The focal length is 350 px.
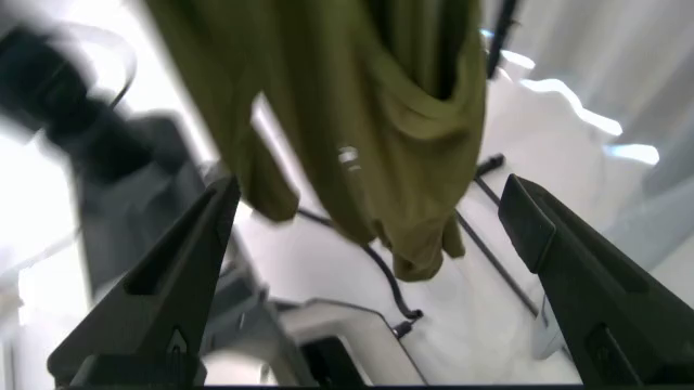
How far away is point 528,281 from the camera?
1.008 m

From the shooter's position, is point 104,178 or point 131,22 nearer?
point 104,178

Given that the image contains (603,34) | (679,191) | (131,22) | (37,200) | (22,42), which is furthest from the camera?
(131,22)

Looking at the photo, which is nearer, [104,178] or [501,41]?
[104,178]

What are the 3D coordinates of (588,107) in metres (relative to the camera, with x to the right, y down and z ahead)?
(0.907, -0.324, 1.294)

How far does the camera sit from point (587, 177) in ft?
3.855

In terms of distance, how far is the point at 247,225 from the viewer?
1.201 metres

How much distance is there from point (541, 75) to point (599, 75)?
0.210 meters

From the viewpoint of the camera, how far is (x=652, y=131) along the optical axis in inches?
44.30

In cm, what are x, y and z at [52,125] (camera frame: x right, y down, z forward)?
(-28.4, -6.7, 33.3)

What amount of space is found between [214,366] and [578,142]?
1.385m

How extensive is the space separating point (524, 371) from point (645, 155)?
85.8 cm

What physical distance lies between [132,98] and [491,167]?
1599mm

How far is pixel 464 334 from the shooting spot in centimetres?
95.6

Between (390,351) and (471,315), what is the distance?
14.23 inches

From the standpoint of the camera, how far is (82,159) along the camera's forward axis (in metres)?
0.377

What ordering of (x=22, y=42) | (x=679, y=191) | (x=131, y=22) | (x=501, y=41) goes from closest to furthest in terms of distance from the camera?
1. (x=22, y=42)
2. (x=679, y=191)
3. (x=501, y=41)
4. (x=131, y=22)

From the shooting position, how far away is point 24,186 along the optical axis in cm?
138.1

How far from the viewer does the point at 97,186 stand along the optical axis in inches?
15.74

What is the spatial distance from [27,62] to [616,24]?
1.460 m

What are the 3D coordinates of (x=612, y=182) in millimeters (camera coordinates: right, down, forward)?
(888, -39, 1153)

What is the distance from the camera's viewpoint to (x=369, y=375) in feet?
2.305

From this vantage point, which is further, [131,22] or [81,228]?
[131,22]
